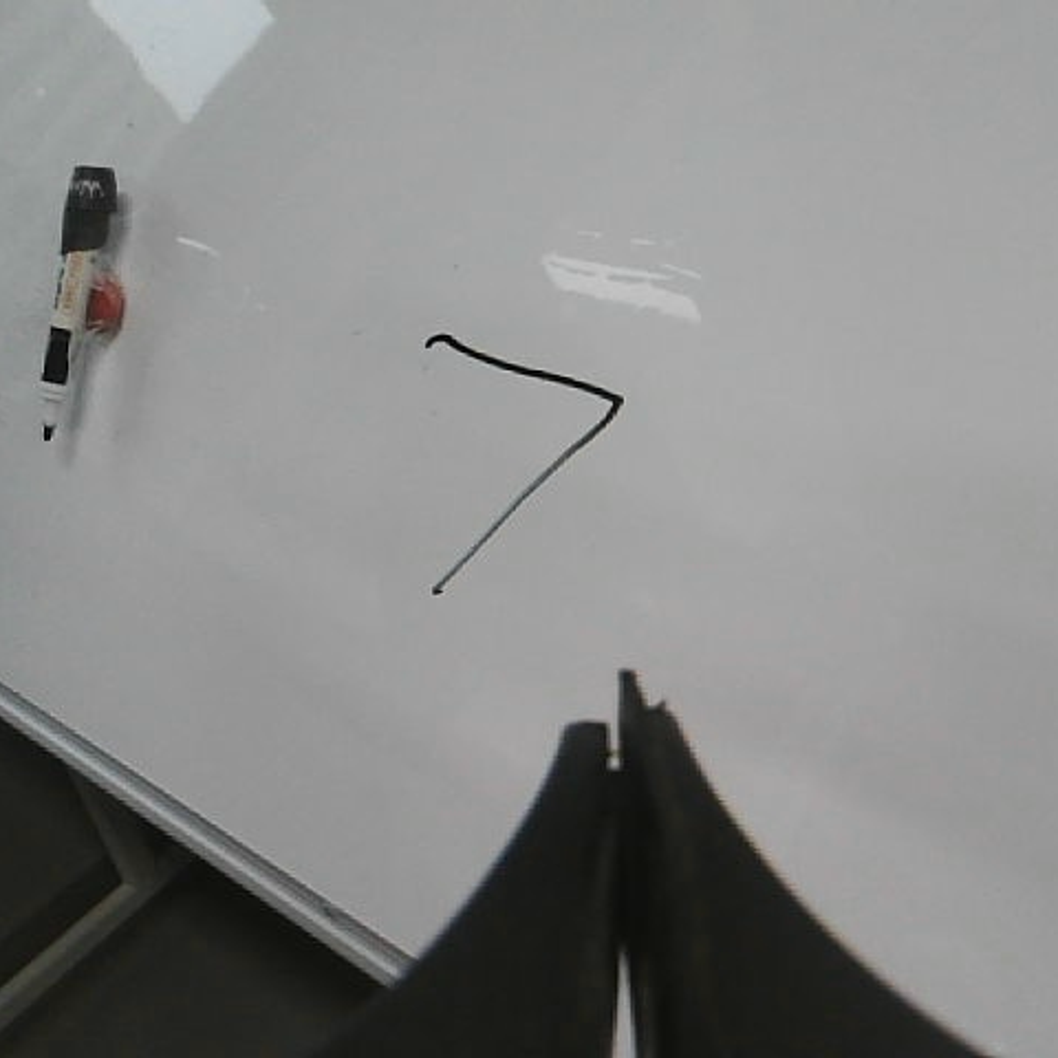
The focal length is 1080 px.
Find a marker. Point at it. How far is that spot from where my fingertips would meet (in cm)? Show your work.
Where the fingertips would meet: at (633, 801), depth ≈ 11.7 cm
Marker: at (91, 199), depth ≈ 54.0 cm
Forward = object depth - fingertip depth = 54.0 - 11.7 = 42.3 cm
Right of the fingertips ≈ -25.7 cm
Down from the fingertips ≈ -18.2 cm
Distance = √(forward² + right² + down²) = √(42.3² + (-25.7)² + (-18.2)²) = 52.7 cm
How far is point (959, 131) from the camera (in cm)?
35.7
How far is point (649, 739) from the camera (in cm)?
10.8
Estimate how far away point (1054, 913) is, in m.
0.331
